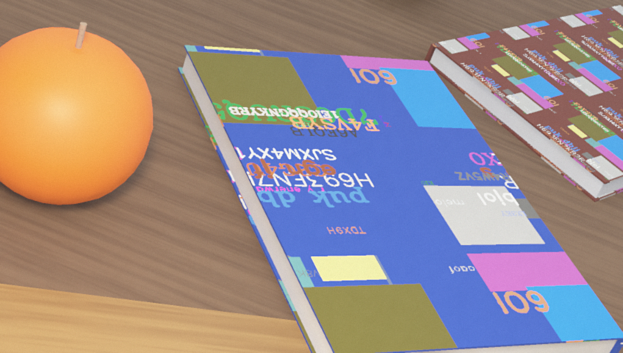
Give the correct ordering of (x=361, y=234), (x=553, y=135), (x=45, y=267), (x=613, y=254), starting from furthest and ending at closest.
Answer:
(x=553, y=135)
(x=613, y=254)
(x=361, y=234)
(x=45, y=267)

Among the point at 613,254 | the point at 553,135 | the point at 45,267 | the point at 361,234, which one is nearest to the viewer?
the point at 45,267

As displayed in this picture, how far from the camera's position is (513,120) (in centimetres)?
63.3

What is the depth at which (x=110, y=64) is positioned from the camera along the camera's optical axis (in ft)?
1.49

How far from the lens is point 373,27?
0.68 metres

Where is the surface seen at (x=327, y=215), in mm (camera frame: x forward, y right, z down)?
(503, 6, 16)

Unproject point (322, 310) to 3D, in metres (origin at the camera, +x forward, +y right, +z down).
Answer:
(0.455, 0.004, 0.050)

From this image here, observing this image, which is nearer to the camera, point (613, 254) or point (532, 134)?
point (613, 254)

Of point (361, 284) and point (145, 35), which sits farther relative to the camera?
point (145, 35)

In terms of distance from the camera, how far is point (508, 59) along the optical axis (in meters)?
0.67

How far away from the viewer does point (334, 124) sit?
22.03 inches

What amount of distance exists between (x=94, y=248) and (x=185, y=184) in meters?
0.06

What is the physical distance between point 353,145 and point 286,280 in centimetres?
9.5

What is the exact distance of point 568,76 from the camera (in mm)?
676

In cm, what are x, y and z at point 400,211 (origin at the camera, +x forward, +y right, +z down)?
(52.1, 3.8, 1.5)

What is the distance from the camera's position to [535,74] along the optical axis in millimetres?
666

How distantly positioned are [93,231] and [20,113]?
5.9 centimetres

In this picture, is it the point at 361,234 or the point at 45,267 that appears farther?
the point at 361,234

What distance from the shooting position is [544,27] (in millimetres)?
718

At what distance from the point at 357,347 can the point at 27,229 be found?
0.13 meters

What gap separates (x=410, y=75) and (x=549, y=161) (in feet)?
0.27

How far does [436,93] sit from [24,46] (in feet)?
0.76

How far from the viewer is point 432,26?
27.65 inches
